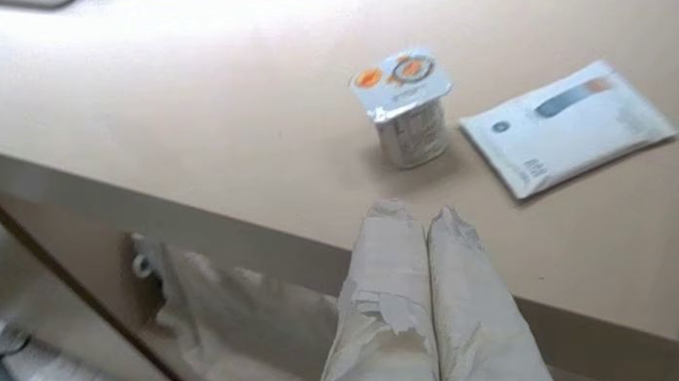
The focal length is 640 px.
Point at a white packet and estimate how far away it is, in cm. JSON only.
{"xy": [572, 125], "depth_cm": 46.0}
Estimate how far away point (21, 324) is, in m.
1.533
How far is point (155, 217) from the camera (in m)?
0.564
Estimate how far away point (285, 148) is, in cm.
52.9
